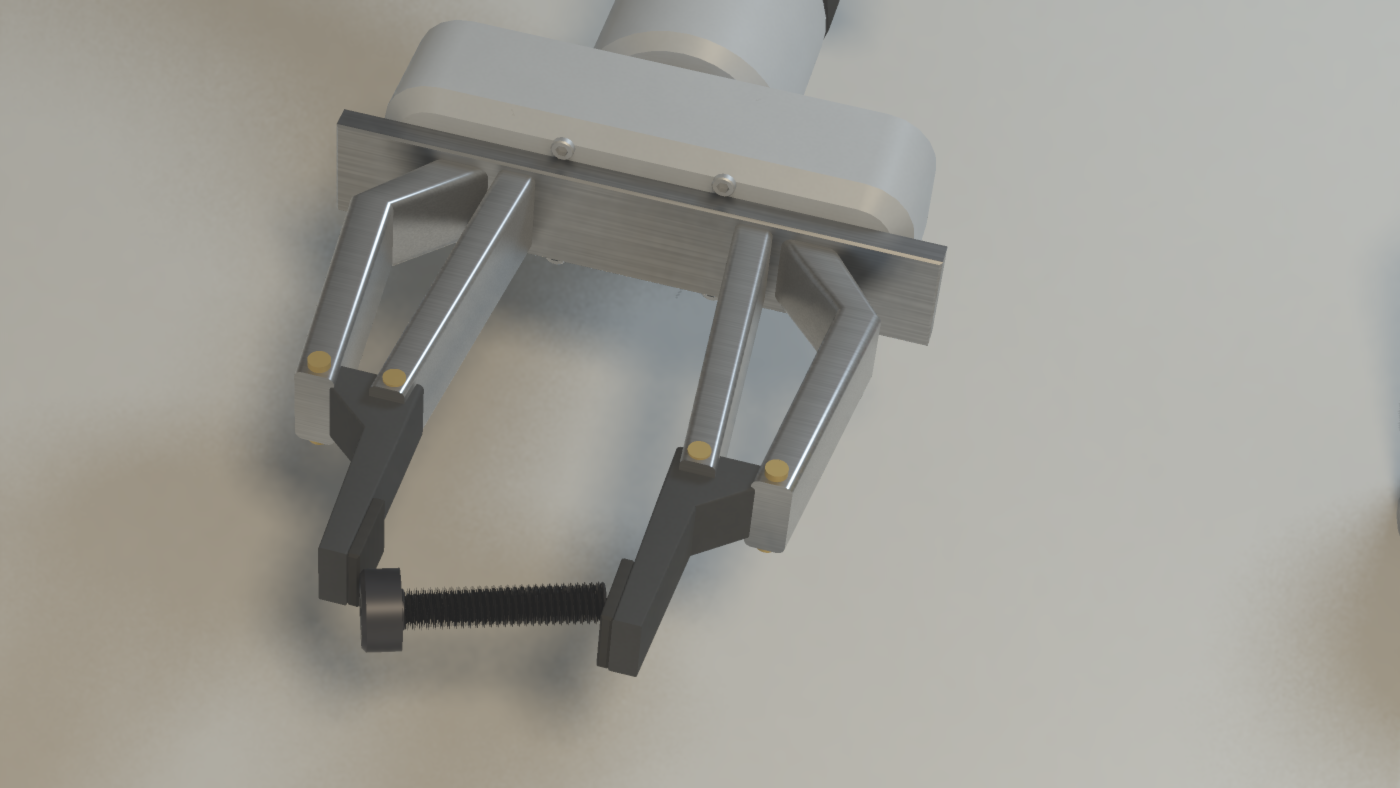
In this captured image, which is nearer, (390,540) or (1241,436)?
(390,540)

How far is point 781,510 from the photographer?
1.974 feet

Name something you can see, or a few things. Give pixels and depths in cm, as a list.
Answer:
- bolt (465, 607): 57.9 cm

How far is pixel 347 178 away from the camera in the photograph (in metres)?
0.666

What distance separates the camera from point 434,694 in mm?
676

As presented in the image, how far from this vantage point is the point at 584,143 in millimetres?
652

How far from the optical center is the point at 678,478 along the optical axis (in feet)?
1.967

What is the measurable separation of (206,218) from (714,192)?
175 mm

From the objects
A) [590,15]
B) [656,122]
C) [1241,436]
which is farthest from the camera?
[590,15]

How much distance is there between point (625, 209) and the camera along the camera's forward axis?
65.2cm

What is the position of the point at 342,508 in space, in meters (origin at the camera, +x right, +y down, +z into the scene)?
(-0.066, 0.021, 0.587)

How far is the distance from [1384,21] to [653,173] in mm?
334

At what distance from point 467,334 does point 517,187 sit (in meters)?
0.034

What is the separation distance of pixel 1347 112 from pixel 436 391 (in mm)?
346

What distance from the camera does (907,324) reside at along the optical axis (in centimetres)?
65.5

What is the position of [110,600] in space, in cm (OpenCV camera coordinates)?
(-12.6, 4.4, 68.2)

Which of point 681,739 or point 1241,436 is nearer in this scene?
point 681,739

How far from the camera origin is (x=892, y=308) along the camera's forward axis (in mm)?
653
